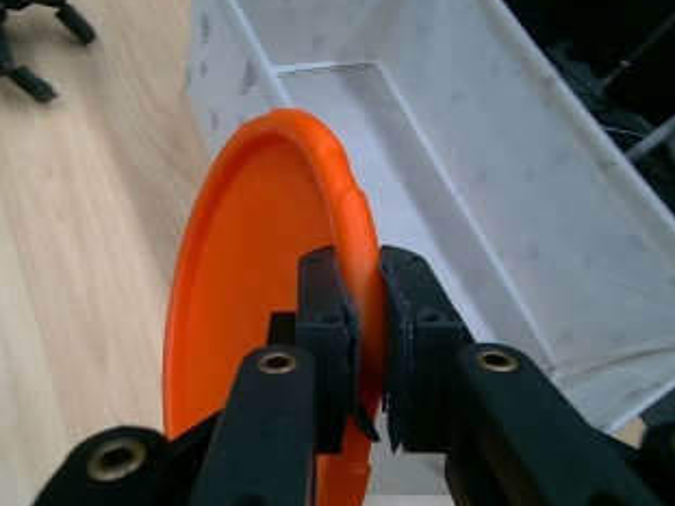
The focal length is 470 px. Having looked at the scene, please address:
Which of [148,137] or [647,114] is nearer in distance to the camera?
[148,137]

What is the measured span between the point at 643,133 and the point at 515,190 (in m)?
1.821

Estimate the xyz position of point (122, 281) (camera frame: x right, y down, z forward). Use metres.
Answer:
(-0.192, 0.025, 0.413)

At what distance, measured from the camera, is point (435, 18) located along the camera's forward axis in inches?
21.21

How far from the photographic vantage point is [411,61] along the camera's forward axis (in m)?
0.587

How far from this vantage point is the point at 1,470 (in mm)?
328

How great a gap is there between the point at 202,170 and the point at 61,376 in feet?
0.772

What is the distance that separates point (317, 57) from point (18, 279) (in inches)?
16.44

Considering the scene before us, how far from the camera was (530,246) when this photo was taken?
1.670ft

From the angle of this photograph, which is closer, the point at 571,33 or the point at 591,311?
the point at 591,311

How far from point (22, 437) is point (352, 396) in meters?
0.365

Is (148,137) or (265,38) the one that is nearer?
(148,137)

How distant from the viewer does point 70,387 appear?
0.365 metres

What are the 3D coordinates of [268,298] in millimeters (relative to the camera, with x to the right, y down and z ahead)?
(-29, 19, 195)

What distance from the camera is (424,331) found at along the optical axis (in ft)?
0.250

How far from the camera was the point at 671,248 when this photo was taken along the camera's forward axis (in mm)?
390

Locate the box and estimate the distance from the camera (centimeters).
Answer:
(513,196), 51.1 centimeters

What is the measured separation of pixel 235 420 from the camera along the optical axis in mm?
59
